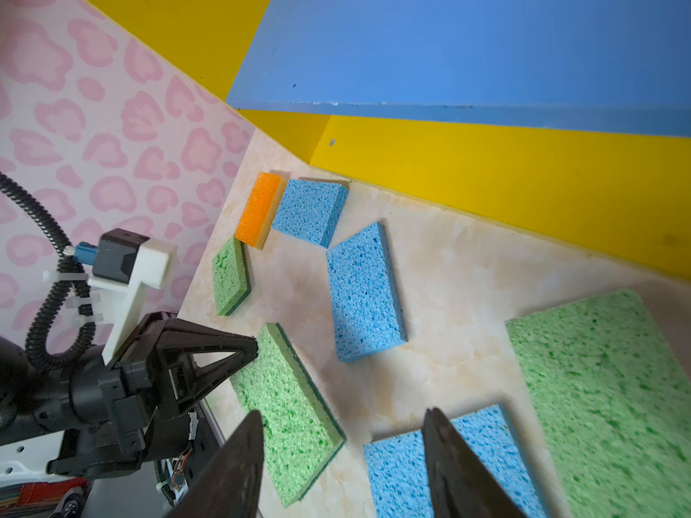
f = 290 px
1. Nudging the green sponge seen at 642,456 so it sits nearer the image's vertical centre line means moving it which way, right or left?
Left
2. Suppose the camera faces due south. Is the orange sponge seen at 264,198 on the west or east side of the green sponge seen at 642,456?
East
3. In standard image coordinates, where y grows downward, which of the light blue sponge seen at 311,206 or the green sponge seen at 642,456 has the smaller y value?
The light blue sponge
